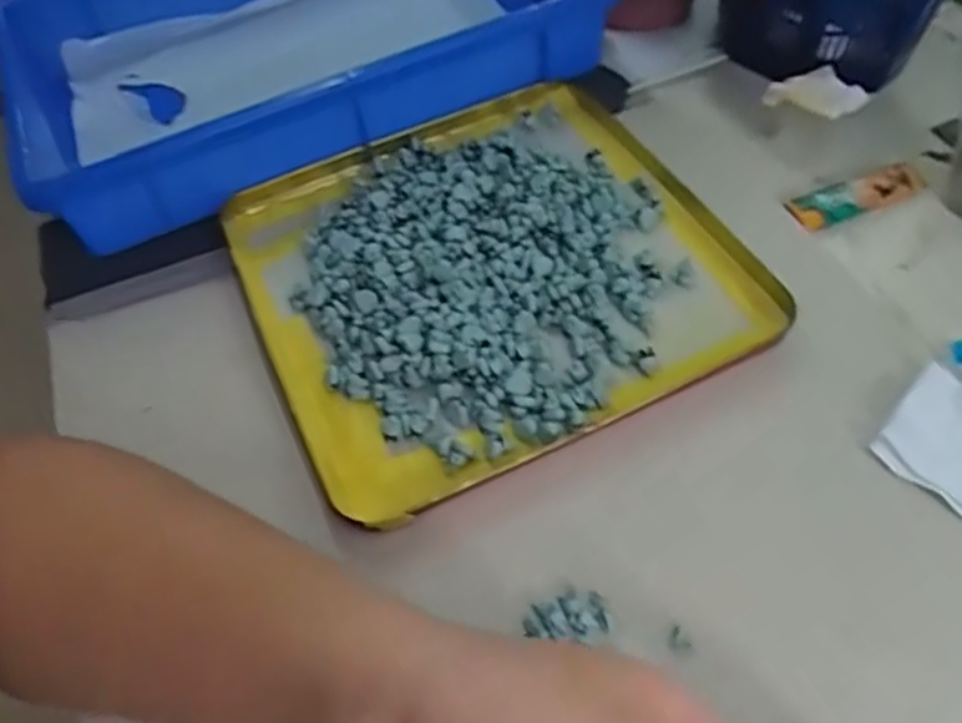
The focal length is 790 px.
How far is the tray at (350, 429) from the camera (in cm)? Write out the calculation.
Edge pixels: (327, 498), (782, 281)
True span ≈ 27.1 cm
Span in the image = sqrt((782 - 327)^2 + (498 - 281)^2) = 504 px
Distance from the camera = focal length * true span / span in the image = 790 * 27.1 / 504 = 42.5 cm
